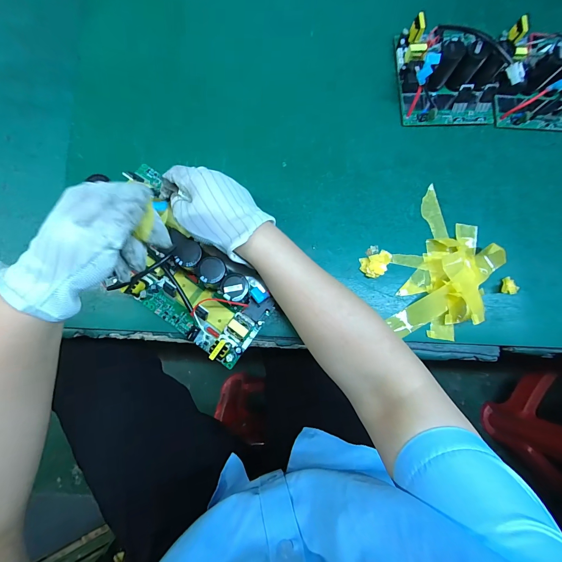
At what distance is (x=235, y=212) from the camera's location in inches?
11.43

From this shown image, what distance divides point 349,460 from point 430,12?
64.7 centimetres

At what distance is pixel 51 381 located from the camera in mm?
249

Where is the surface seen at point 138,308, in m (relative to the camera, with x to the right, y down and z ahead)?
(-0.169, 0.033, 0.356)

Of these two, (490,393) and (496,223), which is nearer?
(496,223)

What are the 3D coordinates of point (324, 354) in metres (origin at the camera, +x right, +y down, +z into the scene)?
(0.044, 0.074, 0.301)

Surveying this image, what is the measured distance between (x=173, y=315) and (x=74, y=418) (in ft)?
0.69

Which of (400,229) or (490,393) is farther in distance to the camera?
(490,393)

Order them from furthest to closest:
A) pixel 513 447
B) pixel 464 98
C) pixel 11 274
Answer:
pixel 513 447 → pixel 464 98 → pixel 11 274

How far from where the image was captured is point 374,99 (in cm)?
41.3

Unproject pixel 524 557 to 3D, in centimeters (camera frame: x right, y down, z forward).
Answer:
(13.8, 15.6, 17.0)

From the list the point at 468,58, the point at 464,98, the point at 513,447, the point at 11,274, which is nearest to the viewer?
the point at 11,274

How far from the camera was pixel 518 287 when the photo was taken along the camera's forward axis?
372 mm

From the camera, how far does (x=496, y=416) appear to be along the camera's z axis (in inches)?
39.78

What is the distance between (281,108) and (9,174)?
0.36 m

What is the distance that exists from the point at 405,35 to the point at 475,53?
0.324 ft

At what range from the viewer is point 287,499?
11.40 inches

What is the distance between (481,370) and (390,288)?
3.253ft

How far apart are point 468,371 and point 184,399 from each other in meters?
1.06

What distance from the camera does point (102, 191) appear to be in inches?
8.75

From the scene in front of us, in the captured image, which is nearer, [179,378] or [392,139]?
[392,139]

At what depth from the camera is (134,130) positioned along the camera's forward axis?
0.39 metres

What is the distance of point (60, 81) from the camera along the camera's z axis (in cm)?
39.8
